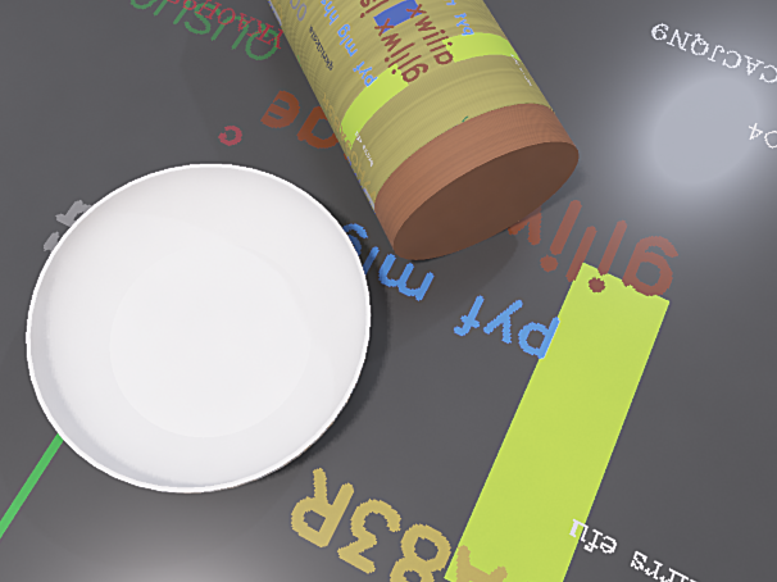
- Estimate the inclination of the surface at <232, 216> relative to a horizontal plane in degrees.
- 34 degrees.
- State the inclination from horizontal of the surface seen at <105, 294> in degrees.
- 28 degrees.
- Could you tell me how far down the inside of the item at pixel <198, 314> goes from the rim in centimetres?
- 2.4 cm.
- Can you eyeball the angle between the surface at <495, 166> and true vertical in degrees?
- 0 degrees.
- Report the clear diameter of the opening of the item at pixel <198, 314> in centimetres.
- 10.9 cm.
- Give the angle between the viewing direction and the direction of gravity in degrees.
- 20 degrees.
